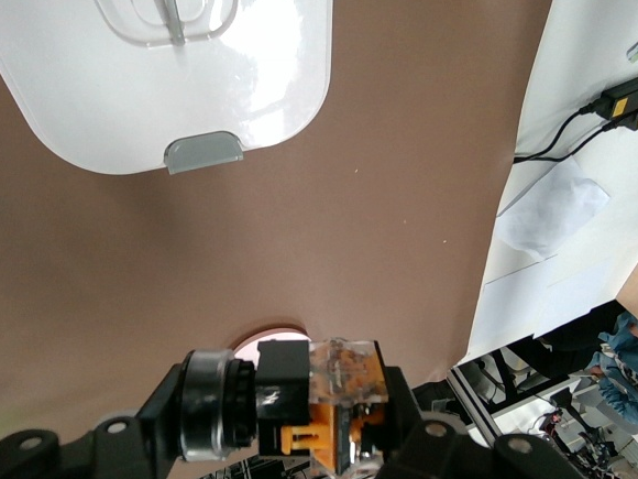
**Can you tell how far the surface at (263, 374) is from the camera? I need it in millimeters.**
130 millimeters

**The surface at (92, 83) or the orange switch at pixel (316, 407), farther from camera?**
The surface at (92, 83)

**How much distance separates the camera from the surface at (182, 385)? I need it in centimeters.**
13.8 centimeters

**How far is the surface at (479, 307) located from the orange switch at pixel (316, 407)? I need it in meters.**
1.031 meters

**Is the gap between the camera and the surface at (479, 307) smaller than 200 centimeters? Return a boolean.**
True

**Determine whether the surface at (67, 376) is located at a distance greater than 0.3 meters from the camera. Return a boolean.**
True

